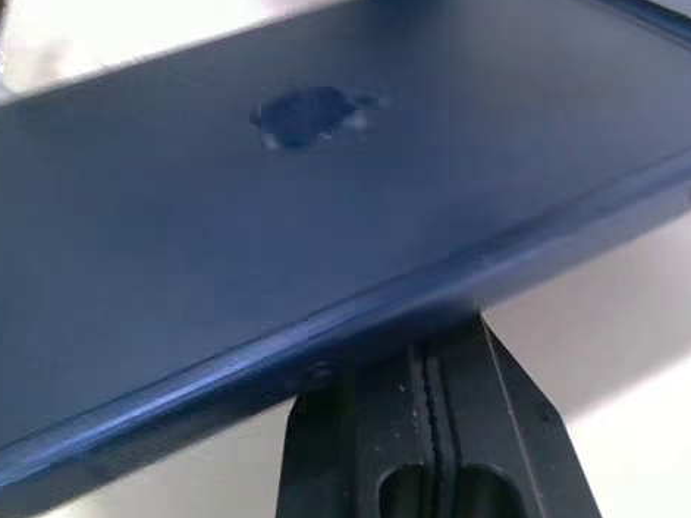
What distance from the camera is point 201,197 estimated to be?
8.0 cm

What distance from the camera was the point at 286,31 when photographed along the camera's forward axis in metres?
0.113

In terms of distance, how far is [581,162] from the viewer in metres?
0.073

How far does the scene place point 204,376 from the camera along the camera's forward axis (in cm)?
6.1

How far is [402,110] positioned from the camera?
8.7 cm

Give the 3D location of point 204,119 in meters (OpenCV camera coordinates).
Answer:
(-0.023, -0.023, 0.094)

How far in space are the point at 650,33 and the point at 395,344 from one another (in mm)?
74

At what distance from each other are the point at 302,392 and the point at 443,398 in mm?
16

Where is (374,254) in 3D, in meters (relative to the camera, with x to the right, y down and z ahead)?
(0.003, -0.001, 0.067)

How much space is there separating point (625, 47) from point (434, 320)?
0.200 ft

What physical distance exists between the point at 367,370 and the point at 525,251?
0.89 inches

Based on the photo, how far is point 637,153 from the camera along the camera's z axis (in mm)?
73

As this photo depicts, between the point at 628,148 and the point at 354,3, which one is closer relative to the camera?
the point at 628,148

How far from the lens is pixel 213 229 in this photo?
75 mm

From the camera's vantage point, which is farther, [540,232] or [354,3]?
[354,3]

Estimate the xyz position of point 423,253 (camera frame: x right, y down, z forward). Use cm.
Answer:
(0.9, -0.1, 6.7)

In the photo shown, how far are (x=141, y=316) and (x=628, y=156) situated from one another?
0.063m

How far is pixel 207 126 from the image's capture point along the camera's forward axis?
92 millimetres

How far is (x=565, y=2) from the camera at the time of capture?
107 millimetres

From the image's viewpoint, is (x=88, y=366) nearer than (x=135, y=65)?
Yes
